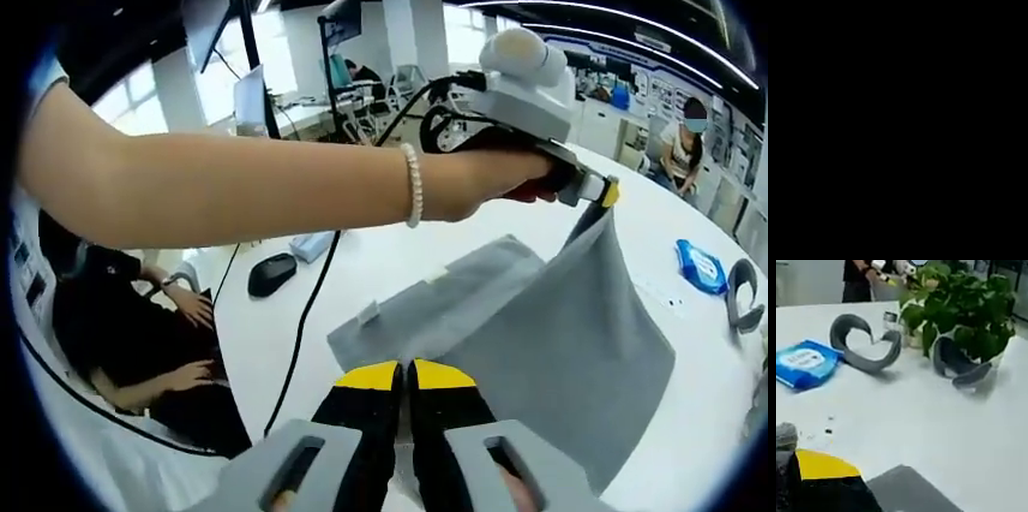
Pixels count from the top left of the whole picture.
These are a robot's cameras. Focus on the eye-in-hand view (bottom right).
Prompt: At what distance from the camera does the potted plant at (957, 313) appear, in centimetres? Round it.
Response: 71cm

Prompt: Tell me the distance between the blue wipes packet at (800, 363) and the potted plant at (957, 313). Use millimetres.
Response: 435mm

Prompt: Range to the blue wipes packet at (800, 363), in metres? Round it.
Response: 0.50m

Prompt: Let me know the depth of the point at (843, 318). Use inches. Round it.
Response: 25in

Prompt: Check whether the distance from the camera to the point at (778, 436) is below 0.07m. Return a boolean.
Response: false

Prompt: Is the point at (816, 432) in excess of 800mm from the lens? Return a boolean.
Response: false

